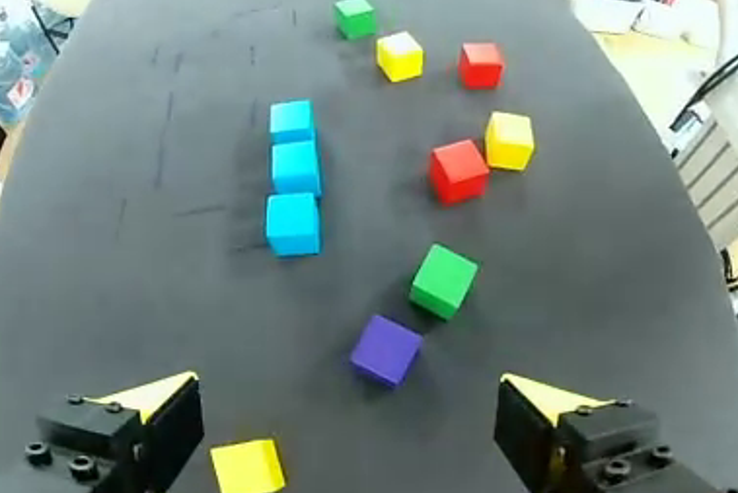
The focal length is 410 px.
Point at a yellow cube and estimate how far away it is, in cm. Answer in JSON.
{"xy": [509, 133], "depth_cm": 27.6}
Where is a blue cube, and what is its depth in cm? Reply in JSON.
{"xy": [293, 221], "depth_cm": 25.4}
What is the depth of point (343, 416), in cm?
22.6
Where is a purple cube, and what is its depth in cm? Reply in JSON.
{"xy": [388, 347], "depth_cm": 21.4}
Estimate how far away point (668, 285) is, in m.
0.24
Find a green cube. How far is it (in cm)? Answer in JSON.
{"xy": [442, 279], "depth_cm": 23.1}
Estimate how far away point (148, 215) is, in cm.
29.9
